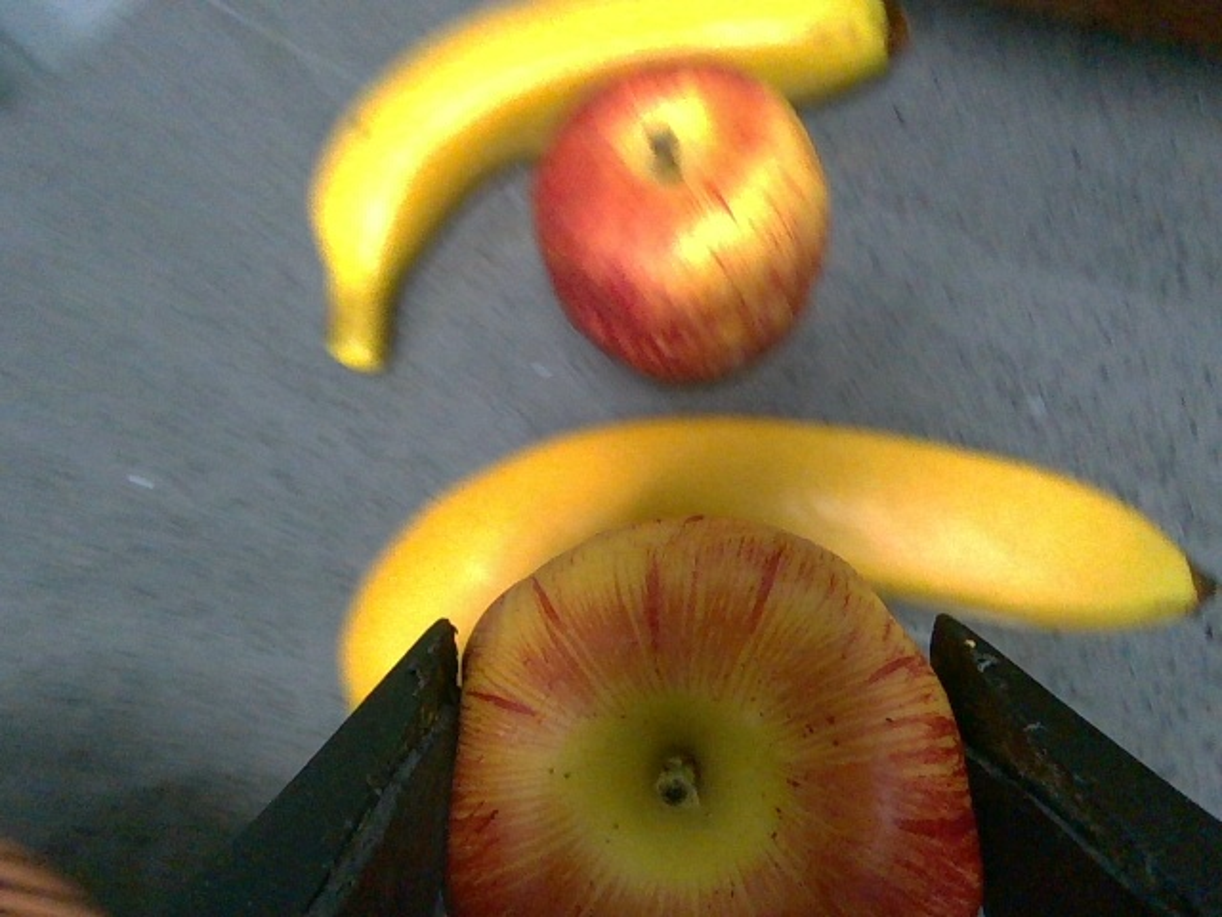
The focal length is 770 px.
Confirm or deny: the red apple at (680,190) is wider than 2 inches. yes
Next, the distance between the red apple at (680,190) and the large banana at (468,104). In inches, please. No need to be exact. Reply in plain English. A straight line from the red apple at (680,190) to the large banana at (468,104) would be 4 inches long.
